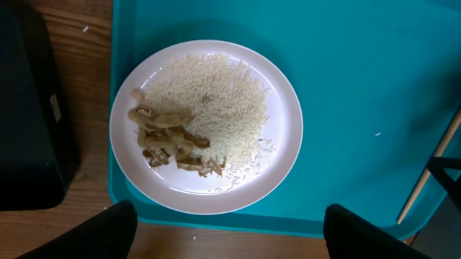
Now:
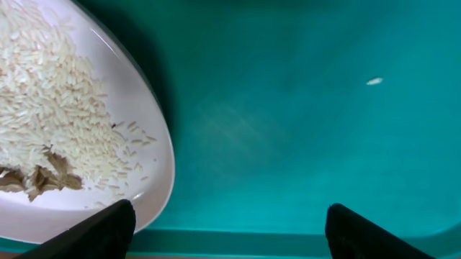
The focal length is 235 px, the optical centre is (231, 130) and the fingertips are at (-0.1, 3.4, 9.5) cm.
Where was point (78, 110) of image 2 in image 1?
[253, 129]
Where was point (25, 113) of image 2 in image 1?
[232, 127]
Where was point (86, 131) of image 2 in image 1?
[248, 140]
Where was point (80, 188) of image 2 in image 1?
[220, 174]
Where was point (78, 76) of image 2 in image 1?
[259, 113]
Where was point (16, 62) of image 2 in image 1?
[237, 103]
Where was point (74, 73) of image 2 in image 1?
[259, 111]
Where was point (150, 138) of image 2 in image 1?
[273, 149]
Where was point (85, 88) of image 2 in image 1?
[260, 119]
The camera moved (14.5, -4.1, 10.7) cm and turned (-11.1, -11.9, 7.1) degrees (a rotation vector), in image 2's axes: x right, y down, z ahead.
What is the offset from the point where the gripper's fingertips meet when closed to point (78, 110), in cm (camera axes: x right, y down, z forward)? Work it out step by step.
In image 1: (253, 129)
Lens distortion: small
With the camera's turn undone = (253, 129) rotated by (11.1, 11.9, -7.1) degrees = (302, 76)
Shift in x = 302 - 78 = 224 px
Pixels from centre = 302 - 231 = 71 px
Depth = (focal length · move right - pixels from centre · move ahead) / shift = (235 · 14.5 - 71 · 10.7) / 224 = (3407.5 - 759.7) / 224 = 2647.8 / 224 = 11.8 cm
Right of the camera = (x - centre x) · depth / focal length = (78 - 231) · 11.8 / 235 = -7.7 cm
Down from the camera = (y - centre y) · depth / focal length = (110 - 130) · 11.8 / 235 = -1.0 cm
From the fingertips = (right, down, depth) - fingertips = (-7.7, -1.0, 11.8) - (-0.1, 3.4, 9.5) = (-7.6, -4.4, 2.3) cm
If I closed now, would that point be between the fingertips? no
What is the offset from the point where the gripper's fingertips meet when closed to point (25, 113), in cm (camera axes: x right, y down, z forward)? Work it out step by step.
In image 1: (232, 127)
Lens distortion: small
With the camera's turn undone = (232, 127) rotated by (11.1, 11.9, -7.1) degrees = (279, 77)
Shift in x = 279 - 25 = 254 px
Pixels from centre = 279 - 231 = 48 px
Depth = (focal length · move right - pixels from centre · move ahead) / shift = (235 · 14.5 - 48 · 10.7) / 254 = (3407.5 - 513.6) / 254 = 2893.9 / 254 = 11.4 cm
Right of the camera = (x - centre x) · depth / focal length = (25 - 231) · 11.4 / 235 = -10.0 cm
Down from the camera = (y - centre y) · depth / focal length = (113 - 130) · 11.4 / 235 = -0.8 cm
From the fingertips = (right, down, depth) - fingertips = (-10.0, -0.8, 11.4) - (-0.1, 3.4, 9.5) = (-9.9, -4.2, 1.9) cm
If I closed now, would that point be between the fingertips? no
